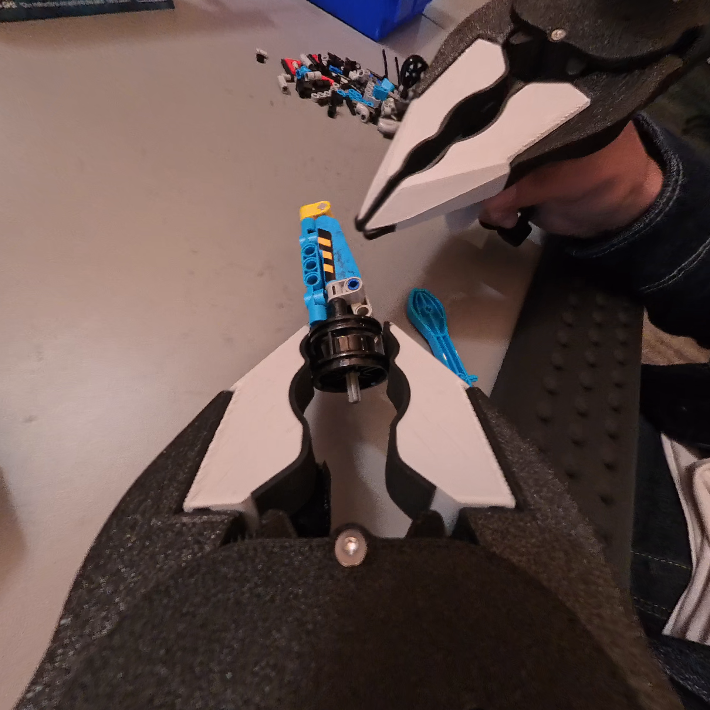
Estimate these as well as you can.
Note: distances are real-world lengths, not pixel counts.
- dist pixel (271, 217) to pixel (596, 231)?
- Straight line: 24.9 cm.
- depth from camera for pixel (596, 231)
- 23.1 cm.
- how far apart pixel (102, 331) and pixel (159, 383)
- About 4.1 cm, straight-line.
